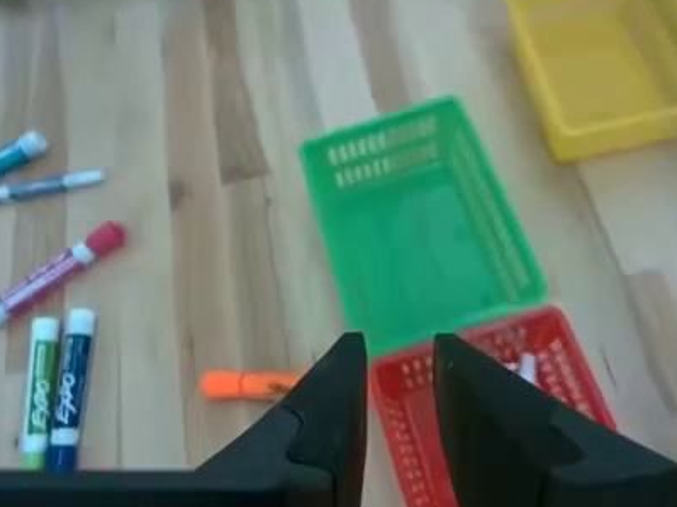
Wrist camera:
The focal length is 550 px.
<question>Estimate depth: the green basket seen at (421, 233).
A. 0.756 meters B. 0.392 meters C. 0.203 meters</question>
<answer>B</answer>
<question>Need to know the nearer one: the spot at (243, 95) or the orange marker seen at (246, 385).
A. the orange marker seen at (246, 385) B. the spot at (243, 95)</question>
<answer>A</answer>
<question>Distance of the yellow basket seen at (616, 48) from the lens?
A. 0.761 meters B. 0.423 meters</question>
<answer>B</answer>
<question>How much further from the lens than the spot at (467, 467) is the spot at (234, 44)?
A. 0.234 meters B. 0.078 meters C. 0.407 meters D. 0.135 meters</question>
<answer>C</answer>
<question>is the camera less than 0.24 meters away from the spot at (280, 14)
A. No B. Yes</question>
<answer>A</answer>
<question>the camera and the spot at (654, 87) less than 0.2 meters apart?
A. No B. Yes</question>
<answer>A</answer>
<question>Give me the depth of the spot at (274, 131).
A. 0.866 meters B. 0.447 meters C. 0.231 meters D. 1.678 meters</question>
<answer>B</answer>
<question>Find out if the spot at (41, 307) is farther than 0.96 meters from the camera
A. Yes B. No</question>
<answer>B</answer>
